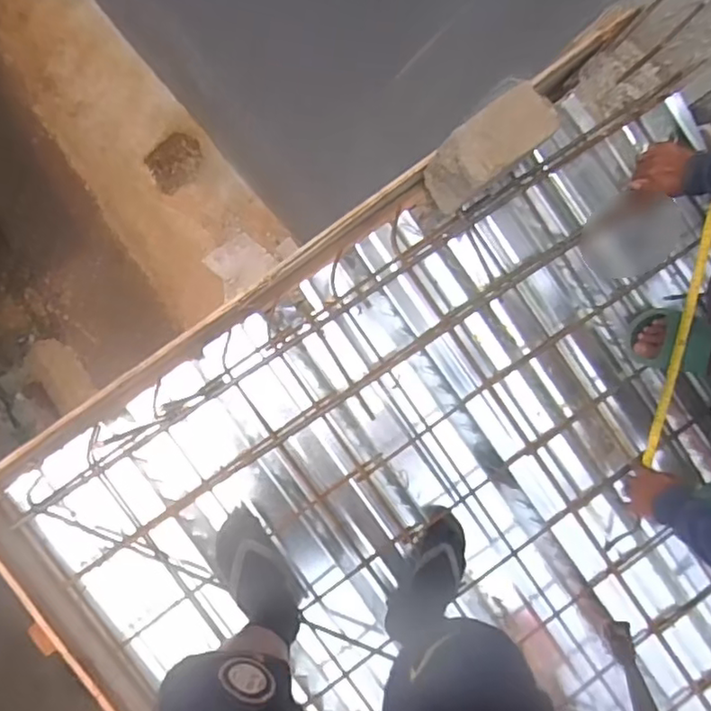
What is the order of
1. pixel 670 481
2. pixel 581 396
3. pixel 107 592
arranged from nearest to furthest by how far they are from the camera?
pixel 670 481, pixel 581 396, pixel 107 592

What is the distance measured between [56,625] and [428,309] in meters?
0.886

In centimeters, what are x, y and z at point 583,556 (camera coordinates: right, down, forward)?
(45.7, 40.3, 126.3)

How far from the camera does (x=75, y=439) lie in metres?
1.167

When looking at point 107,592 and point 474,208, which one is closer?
point 474,208

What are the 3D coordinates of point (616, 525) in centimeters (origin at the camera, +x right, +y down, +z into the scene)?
(52.3, 34.0, 126.4)

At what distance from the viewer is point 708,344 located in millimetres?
1172

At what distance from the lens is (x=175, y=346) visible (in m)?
1.122

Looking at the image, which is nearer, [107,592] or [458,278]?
[458,278]

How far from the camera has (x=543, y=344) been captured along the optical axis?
126.1 centimetres

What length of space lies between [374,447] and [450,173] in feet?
1.708

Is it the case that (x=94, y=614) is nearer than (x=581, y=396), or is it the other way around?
(x=94, y=614)

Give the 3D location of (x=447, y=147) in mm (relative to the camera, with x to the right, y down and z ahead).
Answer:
(147, -331, 1002)

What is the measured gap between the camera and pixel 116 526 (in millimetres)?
1166

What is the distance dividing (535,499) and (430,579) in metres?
0.267

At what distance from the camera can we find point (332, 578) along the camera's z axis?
1.243m

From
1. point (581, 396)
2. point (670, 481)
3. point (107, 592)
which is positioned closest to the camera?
point (670, 481)

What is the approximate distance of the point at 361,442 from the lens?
127.0 cm

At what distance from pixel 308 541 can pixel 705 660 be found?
83.4cm

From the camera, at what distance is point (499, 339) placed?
121.8 centimetres

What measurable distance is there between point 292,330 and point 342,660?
677 millimetres

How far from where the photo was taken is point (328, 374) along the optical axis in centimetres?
122.2

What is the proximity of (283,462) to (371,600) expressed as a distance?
330 millimetres
